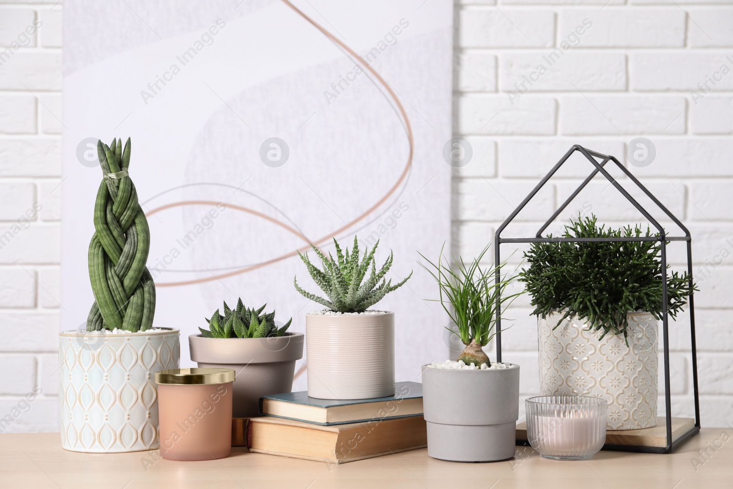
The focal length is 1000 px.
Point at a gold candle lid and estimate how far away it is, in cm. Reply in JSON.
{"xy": [195, 376], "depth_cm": 99.2}
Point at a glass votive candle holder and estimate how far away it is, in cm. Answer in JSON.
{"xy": [195, 413], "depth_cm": 98.2}
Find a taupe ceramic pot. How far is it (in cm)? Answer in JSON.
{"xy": [251, 365], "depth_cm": 106.4}
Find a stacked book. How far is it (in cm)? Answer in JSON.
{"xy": [336, 426], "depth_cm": 97.8}
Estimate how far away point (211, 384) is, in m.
0.989
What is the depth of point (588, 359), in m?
1.027
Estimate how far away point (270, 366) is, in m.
1.071
